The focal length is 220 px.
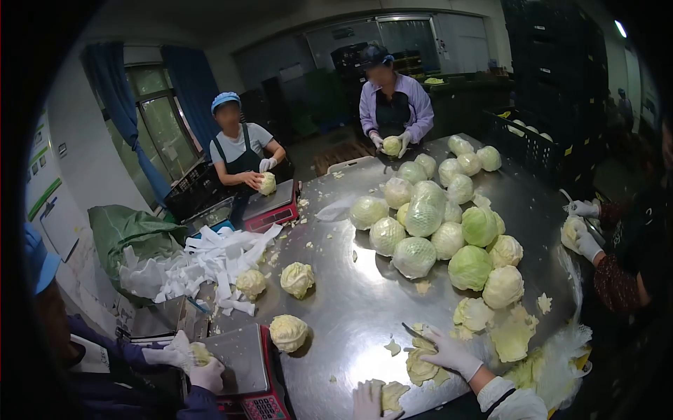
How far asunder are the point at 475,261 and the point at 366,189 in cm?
72.8

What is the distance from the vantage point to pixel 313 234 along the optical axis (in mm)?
972

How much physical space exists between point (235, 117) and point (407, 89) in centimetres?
116.0

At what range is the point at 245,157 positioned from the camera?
1.301m

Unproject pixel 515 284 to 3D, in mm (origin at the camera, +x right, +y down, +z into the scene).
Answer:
(429, 190, 454)

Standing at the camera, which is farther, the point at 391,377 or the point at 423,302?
the point at 423,302

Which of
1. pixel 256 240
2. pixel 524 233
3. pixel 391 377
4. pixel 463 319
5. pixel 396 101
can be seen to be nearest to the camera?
pixel 391 377

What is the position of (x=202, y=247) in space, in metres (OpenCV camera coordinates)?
(-0.875, 0.181, 0.972)

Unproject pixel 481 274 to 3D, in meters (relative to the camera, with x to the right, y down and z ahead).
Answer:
(0.341, 0.166, 0.513)

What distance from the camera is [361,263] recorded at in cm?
78.4

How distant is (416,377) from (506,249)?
0.451m

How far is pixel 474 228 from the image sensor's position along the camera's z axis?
0.549 meters

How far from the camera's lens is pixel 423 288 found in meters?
0.646

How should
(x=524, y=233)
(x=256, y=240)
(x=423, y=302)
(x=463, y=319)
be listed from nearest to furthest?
(x=463, y=319) < (x=423, y=302) < (x=524, y=233) < (x=256, y=240)

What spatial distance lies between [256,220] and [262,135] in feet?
2.210

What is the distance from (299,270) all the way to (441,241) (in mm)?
479

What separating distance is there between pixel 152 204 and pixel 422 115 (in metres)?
3.754

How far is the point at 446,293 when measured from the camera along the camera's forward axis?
0.608 meters

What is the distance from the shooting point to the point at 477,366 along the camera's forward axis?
34.1cm

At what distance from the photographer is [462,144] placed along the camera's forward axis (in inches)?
44.72

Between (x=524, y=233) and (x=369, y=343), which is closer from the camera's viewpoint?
(x=369, y=343)

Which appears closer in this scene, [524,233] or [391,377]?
[391,377]

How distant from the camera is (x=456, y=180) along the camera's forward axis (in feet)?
2.834
